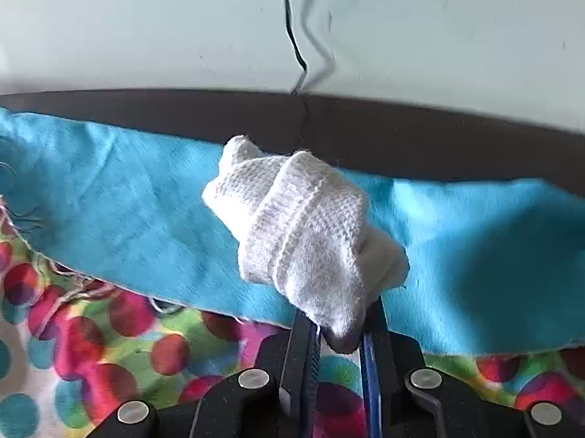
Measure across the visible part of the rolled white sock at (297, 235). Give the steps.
Actual span ≈ 3.4 cm
Edges: (260, 284), (344, 177)
Span in the image = √((344 - 260)² + (284 - 177)²) = 136 px
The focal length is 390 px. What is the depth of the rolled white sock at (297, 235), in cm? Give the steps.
Distance = focal length × actual span / span in the image = 390 × 3.4 / 136 = 9.8 cm
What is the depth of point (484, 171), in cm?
23.2
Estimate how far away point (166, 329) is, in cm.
15.7
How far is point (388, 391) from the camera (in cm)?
7.4
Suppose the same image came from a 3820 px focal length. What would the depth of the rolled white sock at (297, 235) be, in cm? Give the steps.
Distance = focal length × actual span / span in the image = 3820 × 3.4 / 136 = 95.5 cm
